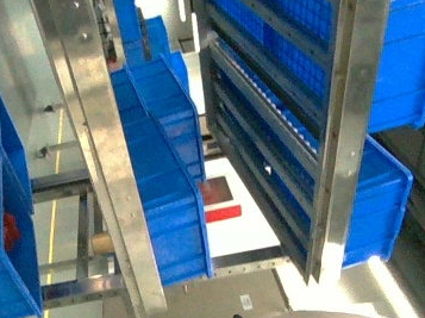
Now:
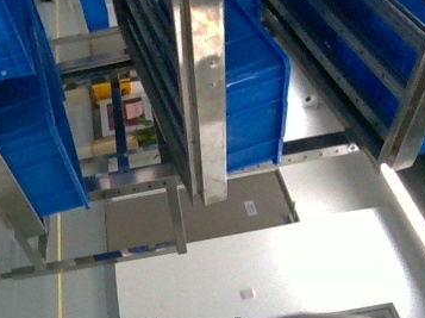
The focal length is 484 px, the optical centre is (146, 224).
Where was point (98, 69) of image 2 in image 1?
[68, 185]
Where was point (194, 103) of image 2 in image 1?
[119, 229]
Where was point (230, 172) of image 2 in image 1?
[167, 285]
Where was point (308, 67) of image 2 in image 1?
[253, 186]
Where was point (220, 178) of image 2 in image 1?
[157, 291]
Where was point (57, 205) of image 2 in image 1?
[11, 314]
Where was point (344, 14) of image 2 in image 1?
[272, 144]
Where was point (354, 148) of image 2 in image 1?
[288, 261]
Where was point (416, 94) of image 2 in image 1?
[322, 218]
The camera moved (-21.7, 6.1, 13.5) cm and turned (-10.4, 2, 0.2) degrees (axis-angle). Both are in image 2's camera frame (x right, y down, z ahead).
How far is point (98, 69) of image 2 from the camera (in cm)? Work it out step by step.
Same point in image 1: (68, 185)
Lens distortion: small
Without the rotation = (68, 185) rotated by (10.4, -2, -0.2) degrees = (47, 94)
Disparity in x = 47 − 98 = -51 px
Pixels from centre = 47 − 146 = -99 px
Depth = (focal length × move right − pixels from centre × move ahead) ÷ disparity = (484 × (-21.7) − (-99) × 13.5) ÷ (-51) = (-10502.8 − (-1336.5)) ÷ (-51) = -9166.3 ÷ (-51) = 179.7 cm
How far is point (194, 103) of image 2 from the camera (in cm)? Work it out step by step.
Same point in image 1: (119, 229)
Lens distortion: small
Without the rotation = (119, 229) rotated by (10.4, -2, -0.2) degrees = (101, 140)
Disparity in x = 101 − 194 = -93 px
Pixels from centre = 101 − 146 = -45 px
Depth = (focal length × move right − pixels from centre × move ahead) ÷ disparity = (484 × (-21.7) − (-45) × 13.5) ÷ (-93) = (-10502.8 − (-607.5)) ÷ (-93) = -9895.3 ÷ (-93) = 106.4 cm
